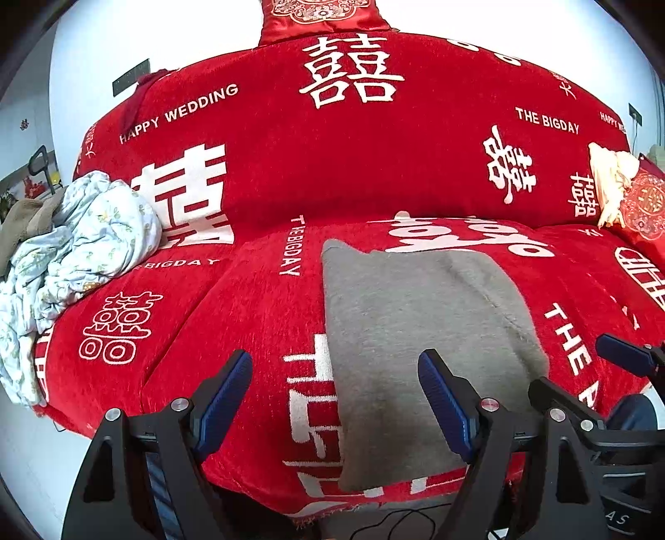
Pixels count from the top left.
In this image, the depth of the spot at x=287, y=222 is roughly 61.4 centimeters.
As the crow flies, the spot at x=287, y=222 to the spot at x=219, y=324 is 36.4 centimeters.
Looking through the camera, the spot at x=397, y=103 is about 48.4 centimeters away.
In this image, the depth of the spot at x=427, y=144 is roughly 50.4 centimeters.
The camera is separated from the spot at x=219, y=324 by 31.4 centimeters.
Comparing the spot at x=437, y=256 and the spot at x=126, y=192, the more distant object is the spot at x=126, y=192.
From the lens, the spot at x=522, y=160 is about 50.5 centimeters away.
